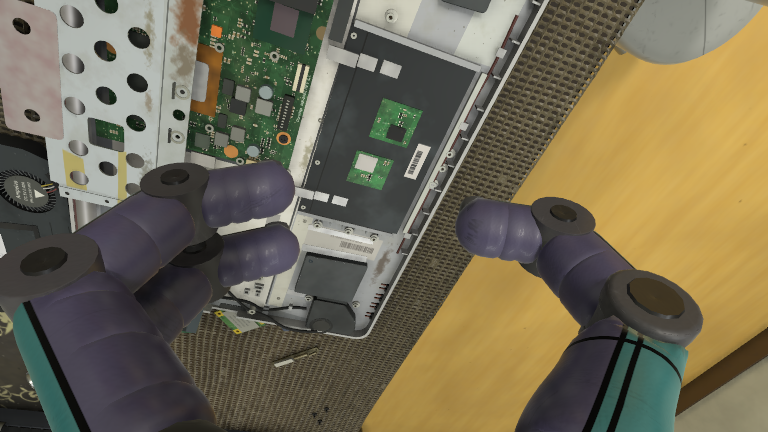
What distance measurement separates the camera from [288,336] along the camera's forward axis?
34.4 centimetres

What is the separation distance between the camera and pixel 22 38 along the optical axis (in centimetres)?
17.8

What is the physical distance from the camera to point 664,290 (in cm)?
6.3

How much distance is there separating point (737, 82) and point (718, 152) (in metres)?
0.205

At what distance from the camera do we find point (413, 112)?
214mm

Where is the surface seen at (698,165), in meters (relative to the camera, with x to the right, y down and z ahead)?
(0.893, -0.143, 1.181)

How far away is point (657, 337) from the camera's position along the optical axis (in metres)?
0.058

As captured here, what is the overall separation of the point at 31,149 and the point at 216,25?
0.427ft

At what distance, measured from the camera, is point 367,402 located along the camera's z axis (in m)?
0.416

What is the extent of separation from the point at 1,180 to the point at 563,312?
1638 millimetres

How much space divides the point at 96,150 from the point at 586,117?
1111 mm

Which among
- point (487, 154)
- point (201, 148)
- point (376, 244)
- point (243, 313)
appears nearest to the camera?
point (201, 148)

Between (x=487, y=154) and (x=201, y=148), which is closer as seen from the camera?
(x=201, y=148)

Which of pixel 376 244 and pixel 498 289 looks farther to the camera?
pixel 498 289

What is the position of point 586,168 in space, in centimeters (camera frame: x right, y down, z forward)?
(56.9, -13.3, 116.8)

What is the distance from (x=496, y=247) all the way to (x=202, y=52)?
17.2cm

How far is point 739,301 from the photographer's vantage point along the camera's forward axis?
5.150ft

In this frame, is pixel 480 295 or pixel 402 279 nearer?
pixel 402 279

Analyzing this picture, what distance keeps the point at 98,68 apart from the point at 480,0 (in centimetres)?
17.3

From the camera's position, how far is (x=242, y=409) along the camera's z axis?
410mm

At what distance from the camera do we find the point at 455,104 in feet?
0.701

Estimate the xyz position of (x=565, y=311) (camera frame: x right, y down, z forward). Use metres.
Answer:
(0.678, 0.357, 1.554)

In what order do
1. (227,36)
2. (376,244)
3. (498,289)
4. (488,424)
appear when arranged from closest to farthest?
(227,36) → (376,244) → (498,289) → (488,424)
